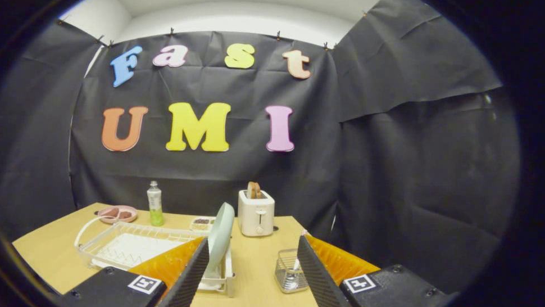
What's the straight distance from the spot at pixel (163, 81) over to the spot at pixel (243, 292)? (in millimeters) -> 1158
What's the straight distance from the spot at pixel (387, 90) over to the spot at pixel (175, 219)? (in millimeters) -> 1197
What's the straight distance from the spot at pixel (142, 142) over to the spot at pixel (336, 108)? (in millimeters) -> 1197
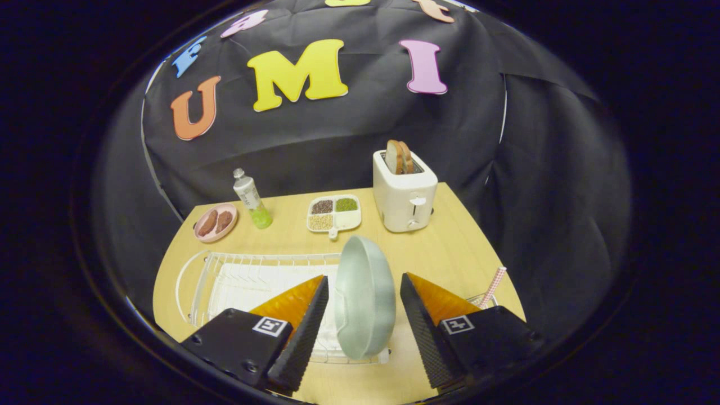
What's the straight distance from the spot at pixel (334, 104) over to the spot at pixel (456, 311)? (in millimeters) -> 650
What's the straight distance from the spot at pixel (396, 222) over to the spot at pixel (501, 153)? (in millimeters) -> 687
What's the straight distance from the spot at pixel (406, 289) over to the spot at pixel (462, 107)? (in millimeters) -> 757
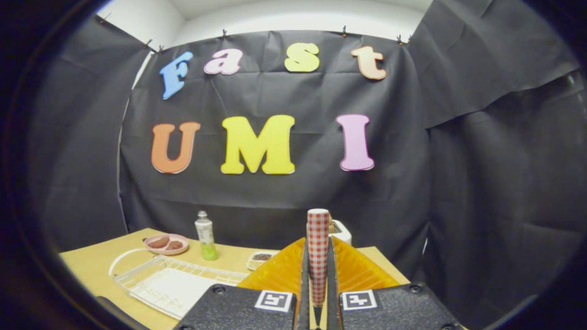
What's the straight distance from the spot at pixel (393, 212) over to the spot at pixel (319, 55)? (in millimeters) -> 1030
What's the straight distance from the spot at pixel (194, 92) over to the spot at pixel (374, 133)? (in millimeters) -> 960
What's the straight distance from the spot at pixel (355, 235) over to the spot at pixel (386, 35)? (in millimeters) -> 1462
